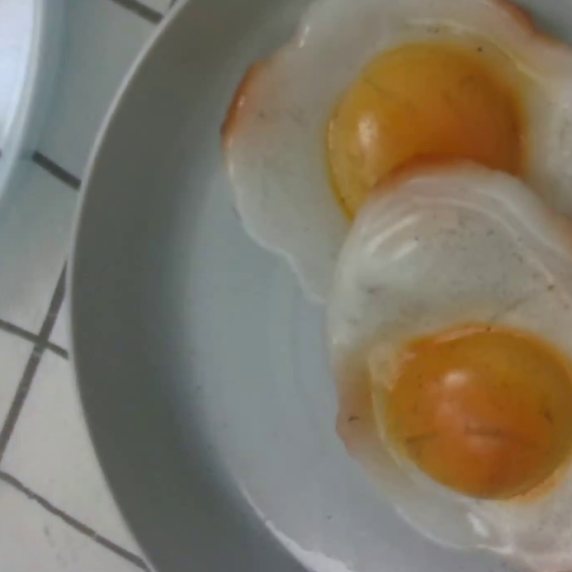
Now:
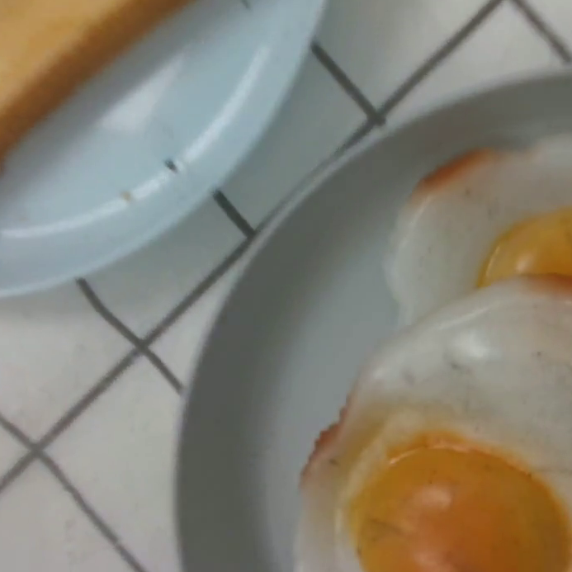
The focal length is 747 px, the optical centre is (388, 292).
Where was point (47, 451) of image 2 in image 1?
[1, 467]
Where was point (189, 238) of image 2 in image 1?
[42, 220]
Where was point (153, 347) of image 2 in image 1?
[52, 338]
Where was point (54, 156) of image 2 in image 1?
out of view
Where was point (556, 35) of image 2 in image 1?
out of view
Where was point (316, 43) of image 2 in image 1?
out of view
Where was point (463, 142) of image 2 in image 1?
[249, 21]
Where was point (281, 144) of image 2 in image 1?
[88, 92]
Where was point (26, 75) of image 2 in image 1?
out of view
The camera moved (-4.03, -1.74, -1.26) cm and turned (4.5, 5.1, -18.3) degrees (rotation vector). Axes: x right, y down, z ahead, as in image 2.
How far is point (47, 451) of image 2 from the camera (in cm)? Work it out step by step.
Match in image 1: (1, 467)
Lens distortion: small
Corrected for the turn = (1, 467) rotated by (-4.5, -5.1, 18.3) degrees = (-142, 389)
Disparity in x = -142 - 47 = -189 px
Pixels from centre = -142 - 388 = -530 px
Depth = (focal length × move right - pixels from centre × move ahead) / disparity = (747 × (-4.03) - (-530) × (-1.26)) / (-189) = (-3010.41 - 667.8) / (-189) = -3678.21 / (-189) = 19.5 cm
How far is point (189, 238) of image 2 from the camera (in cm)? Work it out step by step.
Match in image 1: (42, 220)
Lens distortion: small
Corrected for the turn = (42, 220) rotated by (-4.5, -5.1, 18.3) degrees = (-4, 157)
Disparity in x = -4 - 189 = -193 px
Pixels from centre = -4 - 388 = -392 px
Depth = (focal length × move right - pixels from centre × move ahead) / disparity = (747 × (-4.03) - (-392) × (-1.26)) / (-193) = (-3010.41 - 493.92) / (-193) = -3504.33 / (-193) = 18.2 cm
